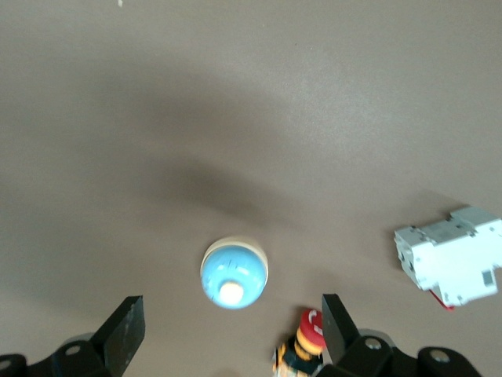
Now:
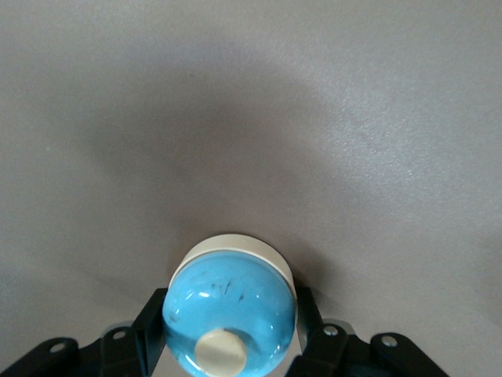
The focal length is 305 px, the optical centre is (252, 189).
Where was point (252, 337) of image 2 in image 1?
[244, 283]
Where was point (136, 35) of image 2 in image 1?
[167, 147]
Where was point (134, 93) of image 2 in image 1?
[169, 174]
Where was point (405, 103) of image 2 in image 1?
[302, 162]
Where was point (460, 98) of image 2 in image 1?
[327, 157]
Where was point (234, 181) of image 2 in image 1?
[226, 210]
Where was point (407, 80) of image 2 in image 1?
[301, 152]
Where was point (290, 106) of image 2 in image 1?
[248, 171]
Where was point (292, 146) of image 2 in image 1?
[252, 189]
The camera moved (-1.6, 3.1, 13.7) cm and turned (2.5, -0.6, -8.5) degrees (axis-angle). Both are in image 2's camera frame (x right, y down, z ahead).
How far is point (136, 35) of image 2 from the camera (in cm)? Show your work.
Match in image 1: (167, 147)
Lens distortion: small
Corrected for the turn = (167, 147) rotated by (-2.5, 0.6, 8.5) degrees = (177, 149)
Disparity in y = 149 − 35 = 114 px
Pixels from centre = 149 − 189 = -40 px
Depth = (focal length × move down − pixels from centre × move ahead) / disparity = (305 × 3.1 − (-40) × 13.7) / 114 = (945.5 − (-548)) / 114 = 1493.5 / 114 = 13.1 cm
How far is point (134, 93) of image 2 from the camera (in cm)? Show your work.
Match in image 1: (169, 174)
Lens distortion: small
Corrected for the turn = (169, 174) rotated by (-2.5, 0.6, 8.5) degrees = (175, 175)
Disparity in y = 175 − 93 = 82 px
Pixels from centre = 175 − 189 = -14 px
Depth = (focal length × move down − pixels from centre × move ahead) / disparity = (305 × 3.1 − (-14) × 13.7) / 82 = (945.5 − (-191.8)) / 82 = 1137.3 / 82 = 13.9 cm
